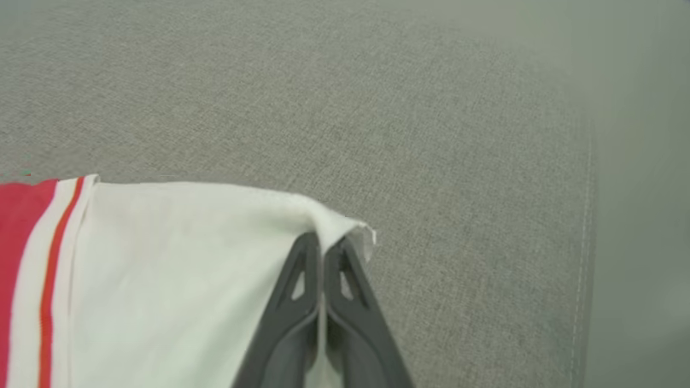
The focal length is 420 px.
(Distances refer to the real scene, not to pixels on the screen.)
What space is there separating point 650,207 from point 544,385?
28.77 inches

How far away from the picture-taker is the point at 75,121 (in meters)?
0.224

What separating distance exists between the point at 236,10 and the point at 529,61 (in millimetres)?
246

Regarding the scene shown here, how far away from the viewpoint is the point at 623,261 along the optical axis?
2.213 feet

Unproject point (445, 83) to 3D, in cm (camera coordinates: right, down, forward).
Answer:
(7.1, -7.9, 31.3)

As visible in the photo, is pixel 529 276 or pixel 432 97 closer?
pixel 529 276

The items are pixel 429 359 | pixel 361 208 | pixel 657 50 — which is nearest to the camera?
pixel 429 359

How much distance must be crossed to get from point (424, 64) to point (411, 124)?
79 mm

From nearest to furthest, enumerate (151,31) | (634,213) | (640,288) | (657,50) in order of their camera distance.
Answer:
(151,31) → (640,288) → (634,213) → (657,50)

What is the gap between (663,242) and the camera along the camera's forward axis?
0.713 meters

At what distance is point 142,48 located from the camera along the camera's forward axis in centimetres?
28.8

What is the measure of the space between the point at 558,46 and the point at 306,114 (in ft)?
3.688

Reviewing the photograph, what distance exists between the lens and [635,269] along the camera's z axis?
0.665 m

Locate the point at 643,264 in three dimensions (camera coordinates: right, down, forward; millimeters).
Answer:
(461, 110, 674)

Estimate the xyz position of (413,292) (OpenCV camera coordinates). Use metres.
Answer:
(0.031, 0.045, 0.190)

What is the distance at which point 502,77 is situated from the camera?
33.9 cm

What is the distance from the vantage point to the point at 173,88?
0.843 feet

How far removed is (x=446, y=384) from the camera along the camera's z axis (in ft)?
0.552

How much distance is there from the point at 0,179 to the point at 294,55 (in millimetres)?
200

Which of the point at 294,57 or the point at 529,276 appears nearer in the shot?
the point at 529,276

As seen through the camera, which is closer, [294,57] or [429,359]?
[429,359]

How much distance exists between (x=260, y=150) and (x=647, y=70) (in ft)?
4.080

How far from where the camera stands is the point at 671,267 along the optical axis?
26.64 inches
